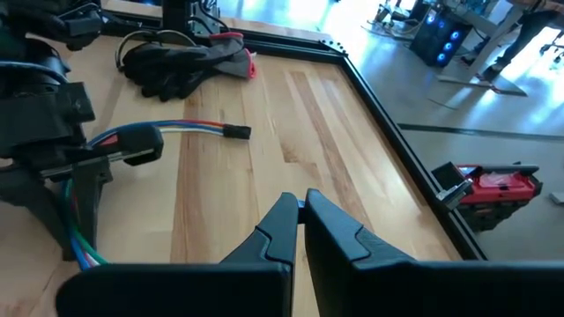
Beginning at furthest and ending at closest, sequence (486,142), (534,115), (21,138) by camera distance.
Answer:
(534,115) → (486,142) → (21,138)

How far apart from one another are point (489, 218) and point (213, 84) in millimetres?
1252

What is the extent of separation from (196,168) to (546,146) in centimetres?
252.9

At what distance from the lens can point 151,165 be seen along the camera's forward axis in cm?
33.4

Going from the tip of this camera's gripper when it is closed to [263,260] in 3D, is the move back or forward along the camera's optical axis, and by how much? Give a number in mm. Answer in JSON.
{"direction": "back", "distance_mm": 52}

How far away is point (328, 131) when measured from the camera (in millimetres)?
454

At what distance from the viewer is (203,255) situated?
27.2 centimetres

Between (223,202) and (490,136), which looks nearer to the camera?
(223,202)

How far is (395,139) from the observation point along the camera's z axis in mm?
451

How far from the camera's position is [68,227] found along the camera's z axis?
248 millimetres

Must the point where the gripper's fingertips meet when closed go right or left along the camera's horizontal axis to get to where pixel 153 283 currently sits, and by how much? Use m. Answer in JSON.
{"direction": "left", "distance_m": 0.026}

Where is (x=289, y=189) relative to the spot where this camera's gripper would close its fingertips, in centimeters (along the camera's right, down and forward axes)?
(-0.6, 2.3, 24.3)

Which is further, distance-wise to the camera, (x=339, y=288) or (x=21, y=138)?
(x=21, y=138)

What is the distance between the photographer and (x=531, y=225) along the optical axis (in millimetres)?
1375

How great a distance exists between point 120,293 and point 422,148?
1.766 meters

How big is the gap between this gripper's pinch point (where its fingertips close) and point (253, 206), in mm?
224

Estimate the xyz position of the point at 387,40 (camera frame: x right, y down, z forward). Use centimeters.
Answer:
(98.4, -112.9, 272.6)

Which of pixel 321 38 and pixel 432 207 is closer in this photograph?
pixel 432 207

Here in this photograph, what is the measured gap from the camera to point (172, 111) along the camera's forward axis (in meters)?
0.411

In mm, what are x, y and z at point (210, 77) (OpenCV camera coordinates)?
(-131, -136, 487)

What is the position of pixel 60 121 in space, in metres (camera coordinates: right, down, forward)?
(-0.174, -0.027, 0.216)

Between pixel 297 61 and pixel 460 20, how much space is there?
7.380ft

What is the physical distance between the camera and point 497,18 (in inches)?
83.10

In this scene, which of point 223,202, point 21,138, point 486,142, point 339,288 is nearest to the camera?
point 339,288

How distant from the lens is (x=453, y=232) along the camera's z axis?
34.6 centimetres

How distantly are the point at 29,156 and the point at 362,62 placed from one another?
7.531 feet

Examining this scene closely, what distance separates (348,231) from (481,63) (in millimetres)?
2738
